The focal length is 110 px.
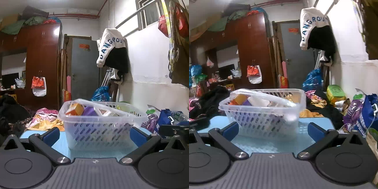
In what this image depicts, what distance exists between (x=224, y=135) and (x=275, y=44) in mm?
2903

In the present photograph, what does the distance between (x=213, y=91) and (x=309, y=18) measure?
167.1 cm

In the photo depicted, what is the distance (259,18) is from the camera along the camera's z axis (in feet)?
6.918

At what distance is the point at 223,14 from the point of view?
2117mm

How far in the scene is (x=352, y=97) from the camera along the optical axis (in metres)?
0.940

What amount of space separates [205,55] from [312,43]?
3031 mm

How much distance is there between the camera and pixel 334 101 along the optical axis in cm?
111.6

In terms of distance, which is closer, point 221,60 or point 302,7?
point 302,7

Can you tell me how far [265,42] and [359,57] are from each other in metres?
2.099

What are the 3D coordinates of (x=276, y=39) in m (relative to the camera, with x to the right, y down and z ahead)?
(-0.152, -1.486, 2.664)

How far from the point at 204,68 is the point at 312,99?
3.189 metres

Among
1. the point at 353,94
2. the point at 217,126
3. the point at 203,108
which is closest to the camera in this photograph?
the point at 217,126

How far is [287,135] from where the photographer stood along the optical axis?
1.057 feet

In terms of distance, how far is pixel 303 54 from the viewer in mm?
2624

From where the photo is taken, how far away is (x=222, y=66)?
9.884 ft

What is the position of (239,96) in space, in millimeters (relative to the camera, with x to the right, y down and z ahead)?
(-166, 6, 383)

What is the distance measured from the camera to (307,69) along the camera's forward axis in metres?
2.730

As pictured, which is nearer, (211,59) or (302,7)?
(302,7)

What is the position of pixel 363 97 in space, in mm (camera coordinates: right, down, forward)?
(672, 17, 729)

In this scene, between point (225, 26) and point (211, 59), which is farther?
point (211, 59)

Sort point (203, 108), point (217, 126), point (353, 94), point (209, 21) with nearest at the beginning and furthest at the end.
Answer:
point (217, 126) < point (353, 94) < point (203, 108) < point (209, 21)

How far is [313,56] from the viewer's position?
8.630 feet

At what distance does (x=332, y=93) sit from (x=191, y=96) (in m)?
3.642
